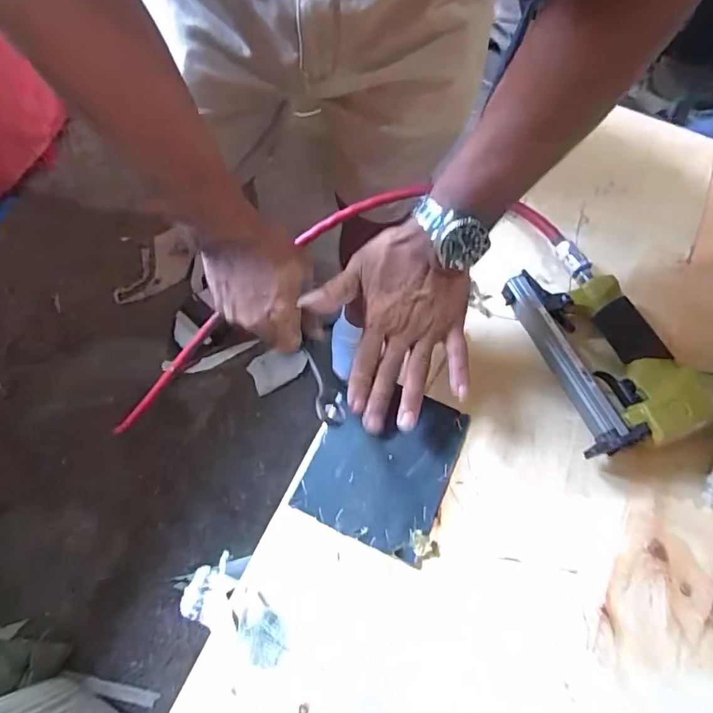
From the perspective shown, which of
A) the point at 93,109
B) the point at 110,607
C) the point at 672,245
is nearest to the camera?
the point at 93,109

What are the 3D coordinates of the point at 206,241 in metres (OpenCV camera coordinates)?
(-0.121, -0.093, 0.378)

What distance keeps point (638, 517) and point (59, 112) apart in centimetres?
138.1

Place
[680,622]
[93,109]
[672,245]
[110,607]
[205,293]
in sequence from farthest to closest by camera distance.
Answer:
[205,293] > [110,607] > [672,245] > [680,622] > [93,109]

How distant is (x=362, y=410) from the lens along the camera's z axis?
403 millimetres

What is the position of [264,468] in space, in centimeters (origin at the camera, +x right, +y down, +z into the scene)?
(-17.8, 21.7, 90.1)

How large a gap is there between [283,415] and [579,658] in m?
0.687

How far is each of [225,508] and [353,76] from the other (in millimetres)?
738

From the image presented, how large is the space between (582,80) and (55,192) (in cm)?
117.9

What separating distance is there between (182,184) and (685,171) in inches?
24.26

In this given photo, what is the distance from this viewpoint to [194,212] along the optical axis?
14.56 inches

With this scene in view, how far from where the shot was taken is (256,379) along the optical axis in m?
0.972

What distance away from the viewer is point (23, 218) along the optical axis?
1.051m

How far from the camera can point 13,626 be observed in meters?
0.769

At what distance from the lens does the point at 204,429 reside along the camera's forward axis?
929 mm

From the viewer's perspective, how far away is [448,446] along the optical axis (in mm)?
404

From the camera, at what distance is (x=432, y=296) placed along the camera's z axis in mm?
383

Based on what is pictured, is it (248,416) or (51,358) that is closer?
(248,416)

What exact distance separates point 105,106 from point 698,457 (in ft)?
1.771

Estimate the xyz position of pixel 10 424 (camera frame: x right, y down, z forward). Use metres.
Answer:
(-0.701, 0.138, 0.955)

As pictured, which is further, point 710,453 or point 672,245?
point 672,245

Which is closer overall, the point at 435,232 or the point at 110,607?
the point at 435,232

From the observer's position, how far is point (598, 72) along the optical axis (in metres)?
0.291
